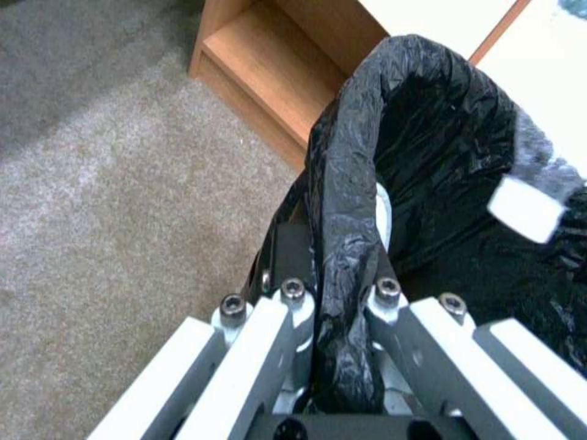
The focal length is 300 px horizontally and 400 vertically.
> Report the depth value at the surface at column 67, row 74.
17.9 in
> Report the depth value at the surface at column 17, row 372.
11.6 in
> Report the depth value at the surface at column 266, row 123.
23.3 in
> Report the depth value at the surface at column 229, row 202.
20.0 in
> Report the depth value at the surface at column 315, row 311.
3.8 in
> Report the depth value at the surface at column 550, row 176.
7.4 in
